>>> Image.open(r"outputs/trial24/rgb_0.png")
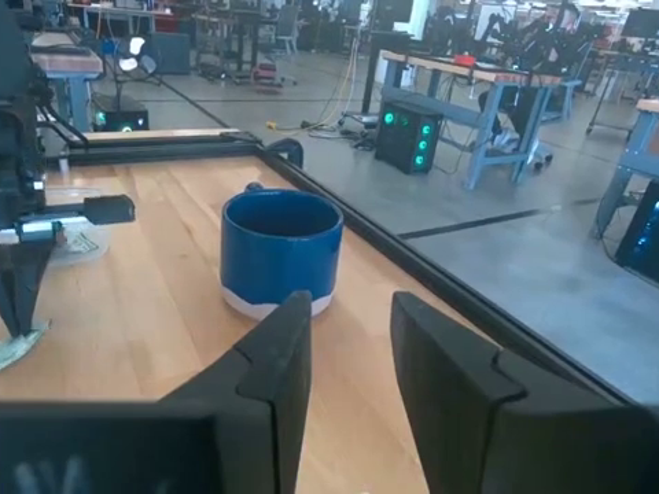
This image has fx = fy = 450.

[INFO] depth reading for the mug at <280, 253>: 0.33 metres.
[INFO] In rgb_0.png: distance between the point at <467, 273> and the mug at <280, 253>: 1.94 metres.
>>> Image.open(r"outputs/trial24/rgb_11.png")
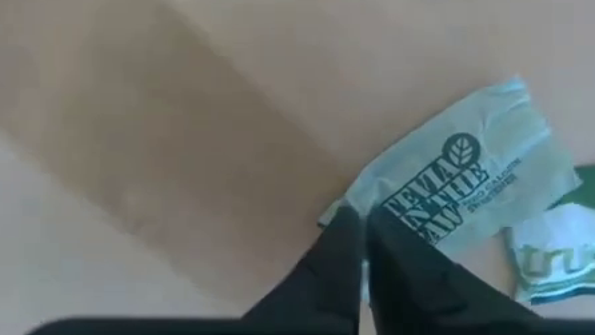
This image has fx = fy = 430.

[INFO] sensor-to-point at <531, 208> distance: 0.10 metres.
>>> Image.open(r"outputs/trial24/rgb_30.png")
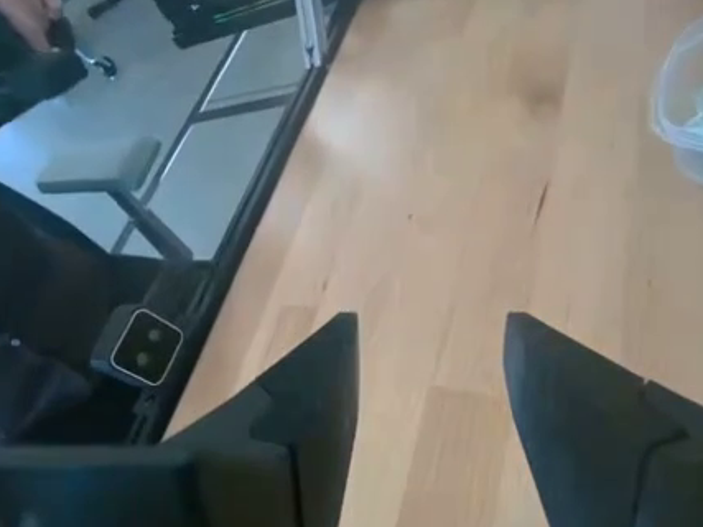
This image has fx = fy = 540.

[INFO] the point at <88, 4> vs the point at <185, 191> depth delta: 1.62 metres.
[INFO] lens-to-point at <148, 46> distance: 3.10 metres.
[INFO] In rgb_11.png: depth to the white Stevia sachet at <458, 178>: 0.10 metres.
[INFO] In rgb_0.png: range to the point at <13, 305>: 0.29 metres.
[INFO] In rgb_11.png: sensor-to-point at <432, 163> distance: 0.10 metres.
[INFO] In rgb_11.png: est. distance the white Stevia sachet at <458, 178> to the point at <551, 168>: 0.02 metres.
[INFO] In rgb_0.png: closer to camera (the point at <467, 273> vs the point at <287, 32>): The point at <467, 273>.
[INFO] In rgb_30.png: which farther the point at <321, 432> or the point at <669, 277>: The point at <669, 277>.
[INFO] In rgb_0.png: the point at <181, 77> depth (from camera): 4.80 metres.
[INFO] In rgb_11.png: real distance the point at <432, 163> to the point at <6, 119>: 0.09 metres.
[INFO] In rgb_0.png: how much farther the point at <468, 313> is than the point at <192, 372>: 0.10 metres.
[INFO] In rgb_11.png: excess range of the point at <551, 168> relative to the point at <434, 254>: 0.02 metres.
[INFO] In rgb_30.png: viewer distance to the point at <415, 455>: 0.27 metres.
